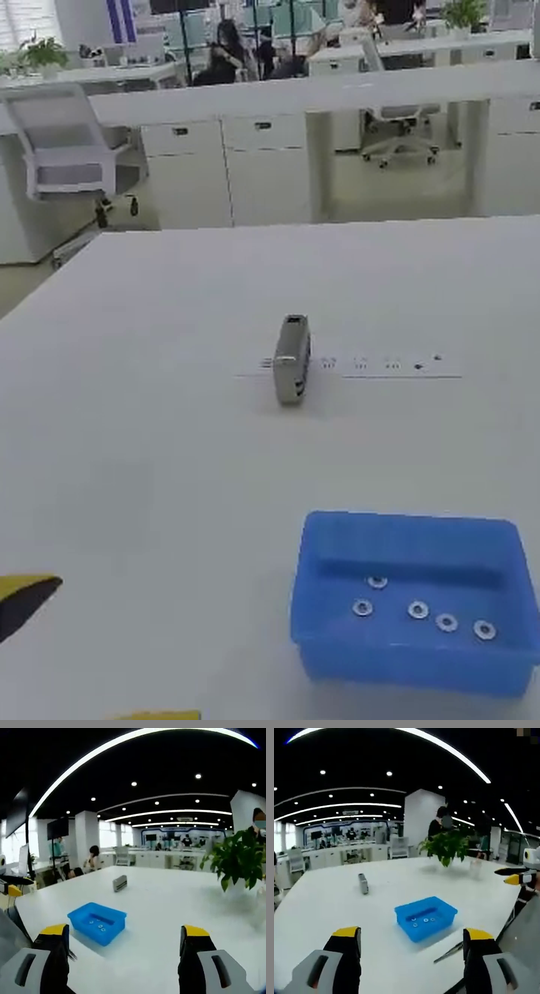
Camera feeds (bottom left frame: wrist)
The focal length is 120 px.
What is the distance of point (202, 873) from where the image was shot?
93.3cm

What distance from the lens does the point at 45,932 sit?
0.297 ft

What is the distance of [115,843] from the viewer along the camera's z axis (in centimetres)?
566.2

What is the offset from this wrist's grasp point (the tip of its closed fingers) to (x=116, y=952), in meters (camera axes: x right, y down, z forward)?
(-0.032, 0.162, 0.111)

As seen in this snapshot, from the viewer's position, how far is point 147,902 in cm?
50.6

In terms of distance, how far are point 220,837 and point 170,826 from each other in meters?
2.481

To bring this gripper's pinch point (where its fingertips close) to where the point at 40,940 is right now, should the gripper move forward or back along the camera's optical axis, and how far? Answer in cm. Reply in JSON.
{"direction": "back", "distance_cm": 4.8}

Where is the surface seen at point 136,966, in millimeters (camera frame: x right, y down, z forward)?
(13, 239, 185)

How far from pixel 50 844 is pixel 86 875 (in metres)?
1.342

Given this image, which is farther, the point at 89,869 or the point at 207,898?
the point at 89,869

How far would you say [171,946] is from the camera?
0.241m

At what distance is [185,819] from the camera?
497.0 centimetres

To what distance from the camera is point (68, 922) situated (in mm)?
339

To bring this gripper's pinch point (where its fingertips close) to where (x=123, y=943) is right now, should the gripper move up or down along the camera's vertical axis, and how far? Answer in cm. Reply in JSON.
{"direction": "down", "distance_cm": 15.7}

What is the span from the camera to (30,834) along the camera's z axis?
2.916 metres

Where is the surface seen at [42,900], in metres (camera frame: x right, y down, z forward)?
(-0.499, 0.212, 0.482)

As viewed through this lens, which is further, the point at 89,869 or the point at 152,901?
the point at 89,869

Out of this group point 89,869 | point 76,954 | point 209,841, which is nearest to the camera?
point 76,954

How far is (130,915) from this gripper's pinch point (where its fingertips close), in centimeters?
31.8

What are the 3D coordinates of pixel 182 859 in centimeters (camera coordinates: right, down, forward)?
(192.6, -7.9, 432.7)

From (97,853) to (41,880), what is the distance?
64.74 inches

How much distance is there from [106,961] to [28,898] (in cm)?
64.2

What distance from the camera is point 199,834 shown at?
4839 mm

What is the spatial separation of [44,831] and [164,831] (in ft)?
17.490

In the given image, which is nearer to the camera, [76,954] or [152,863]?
[76,954]

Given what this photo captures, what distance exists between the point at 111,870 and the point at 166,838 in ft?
16.045

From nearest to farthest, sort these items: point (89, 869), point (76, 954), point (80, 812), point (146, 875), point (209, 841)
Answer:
point (76, 954)
point (146, 875)
point (89, 869)
point (209, 841)
point (80, 812)
